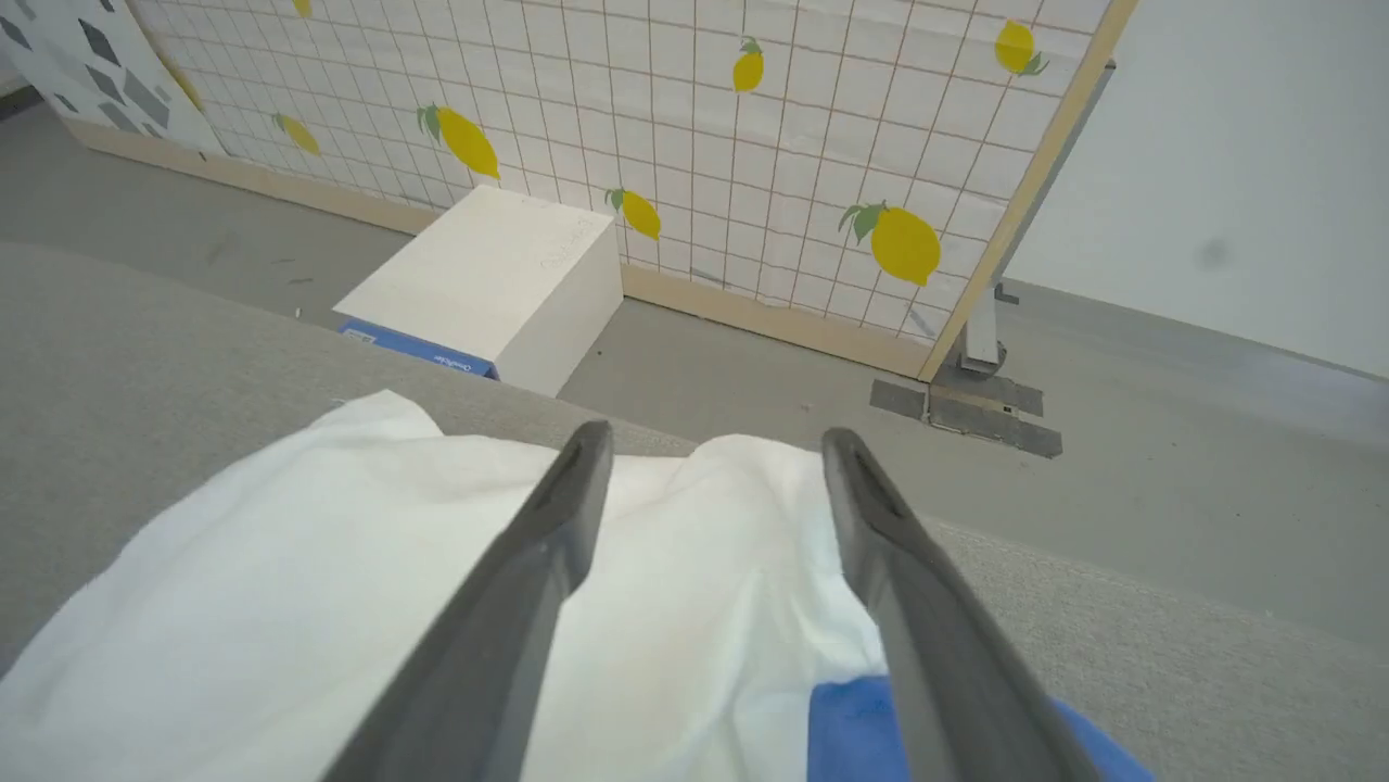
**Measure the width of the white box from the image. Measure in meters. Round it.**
The real-world width of the white box is close to 0.27 m.

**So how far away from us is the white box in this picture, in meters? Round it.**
The distance between the lens and the white box is 0.63 m.

